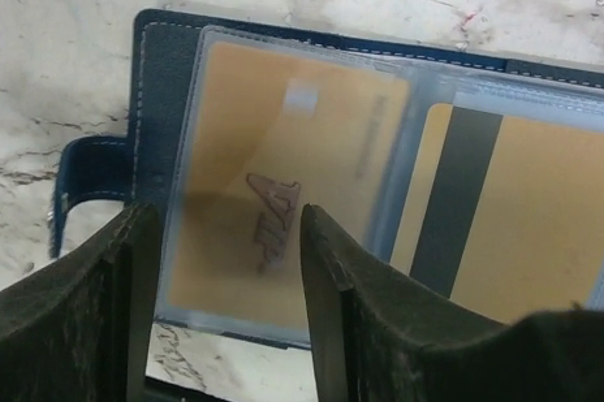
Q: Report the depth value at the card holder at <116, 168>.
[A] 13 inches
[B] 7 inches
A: [B]
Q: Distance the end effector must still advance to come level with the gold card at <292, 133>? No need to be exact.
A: 1 inch
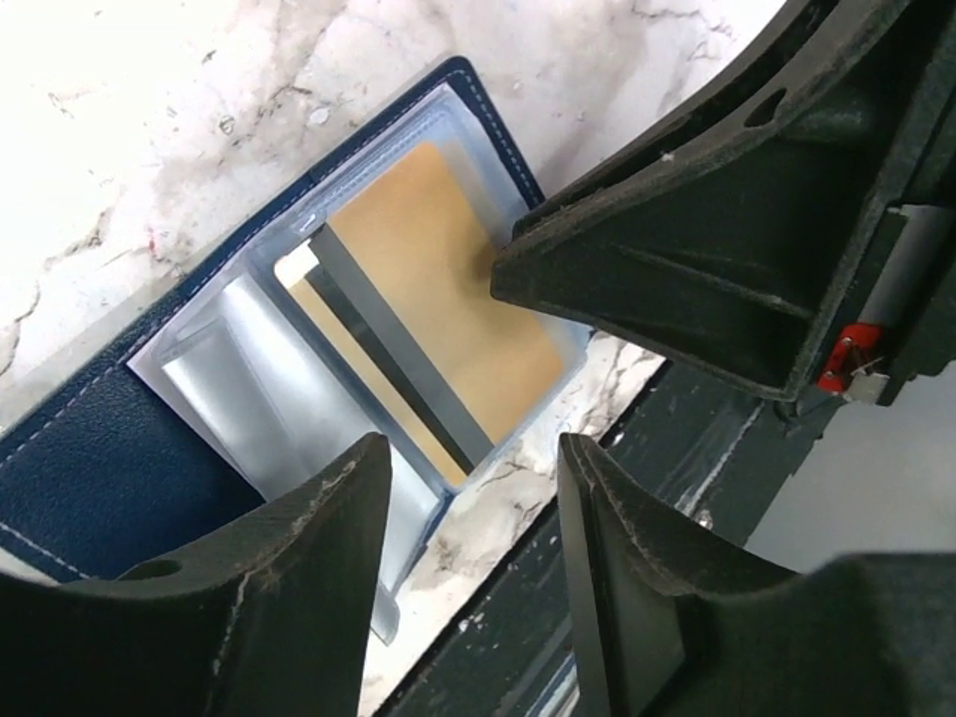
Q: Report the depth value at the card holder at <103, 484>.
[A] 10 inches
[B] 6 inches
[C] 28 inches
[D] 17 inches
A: [B]
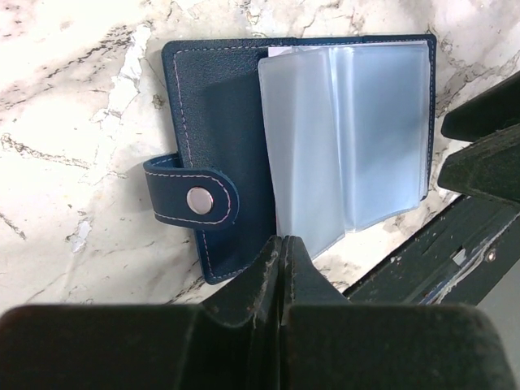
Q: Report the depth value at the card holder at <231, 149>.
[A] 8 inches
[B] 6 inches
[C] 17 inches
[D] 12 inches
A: [B]
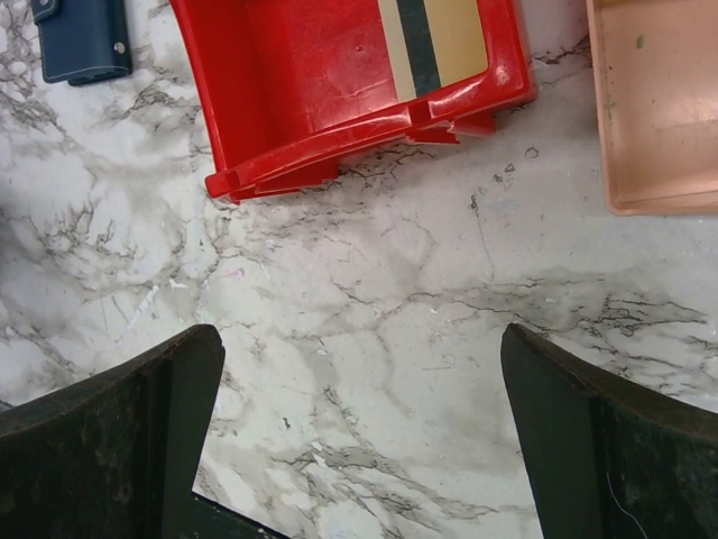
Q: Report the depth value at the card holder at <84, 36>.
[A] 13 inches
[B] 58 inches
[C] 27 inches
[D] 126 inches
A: [A]
